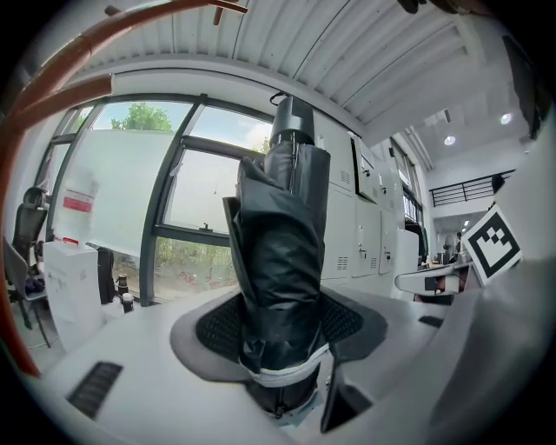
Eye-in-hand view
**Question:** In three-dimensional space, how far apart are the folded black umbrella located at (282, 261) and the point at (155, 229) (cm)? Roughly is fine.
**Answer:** 124

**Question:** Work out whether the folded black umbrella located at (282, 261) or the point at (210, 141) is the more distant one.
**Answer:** point at (210, 141)

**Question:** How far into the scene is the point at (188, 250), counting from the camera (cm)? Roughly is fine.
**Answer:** 97

